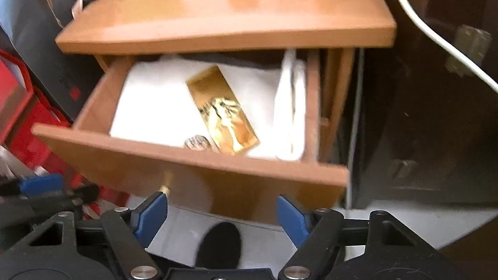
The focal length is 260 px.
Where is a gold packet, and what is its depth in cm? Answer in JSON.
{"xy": [224, 118], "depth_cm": 34.7}
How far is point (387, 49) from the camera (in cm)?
27.1
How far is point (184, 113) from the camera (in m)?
0.375
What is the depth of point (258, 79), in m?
0.383
